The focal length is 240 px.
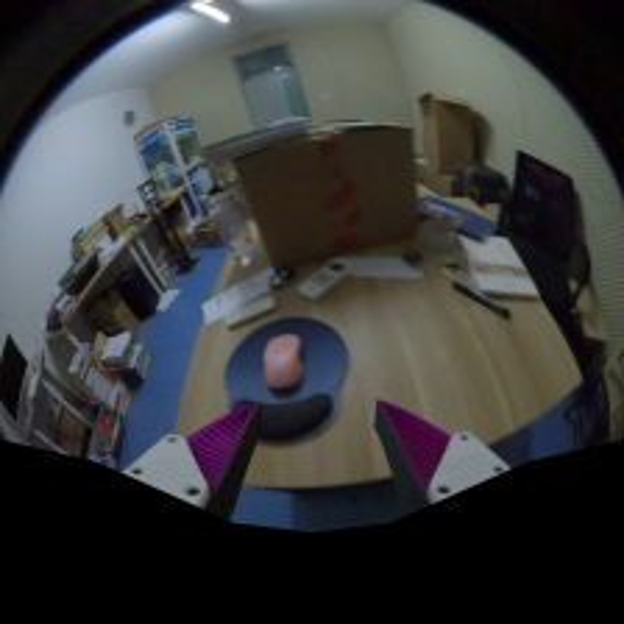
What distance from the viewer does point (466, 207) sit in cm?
133.6

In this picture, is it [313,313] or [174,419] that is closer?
[313,313]

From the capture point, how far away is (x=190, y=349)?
152.2 centimetres

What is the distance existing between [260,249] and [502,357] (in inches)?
28.51

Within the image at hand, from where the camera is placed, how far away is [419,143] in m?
2.577

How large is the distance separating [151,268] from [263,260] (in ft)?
6.798

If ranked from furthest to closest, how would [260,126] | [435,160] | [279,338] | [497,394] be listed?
[260,126] > [435,160] > [279,338] > [497,394]

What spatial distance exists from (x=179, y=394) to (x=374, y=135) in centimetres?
154.9

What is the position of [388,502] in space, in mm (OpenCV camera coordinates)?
(308, 776, 713)

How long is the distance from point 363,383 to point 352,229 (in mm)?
376

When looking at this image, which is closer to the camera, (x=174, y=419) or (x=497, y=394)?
(x=497, y=394)

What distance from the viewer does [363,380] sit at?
1.216 feet

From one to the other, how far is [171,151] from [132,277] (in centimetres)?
196.0

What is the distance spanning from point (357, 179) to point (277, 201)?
18.8 cm

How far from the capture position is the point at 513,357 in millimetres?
310

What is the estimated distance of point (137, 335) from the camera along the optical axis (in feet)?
5.905

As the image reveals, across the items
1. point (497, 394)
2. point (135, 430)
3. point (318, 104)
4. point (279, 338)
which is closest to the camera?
point (497, 394)

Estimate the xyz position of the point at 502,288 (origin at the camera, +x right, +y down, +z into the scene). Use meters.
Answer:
(0.407, -0.049, 0.399)

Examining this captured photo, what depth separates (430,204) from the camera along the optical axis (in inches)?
27.65

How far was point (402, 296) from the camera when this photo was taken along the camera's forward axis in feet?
1.562

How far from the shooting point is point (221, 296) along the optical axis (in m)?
0.620

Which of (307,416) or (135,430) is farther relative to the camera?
(135,430)

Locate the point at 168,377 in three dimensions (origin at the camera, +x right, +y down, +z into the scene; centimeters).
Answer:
(-95.5, 43.9, 137.1)
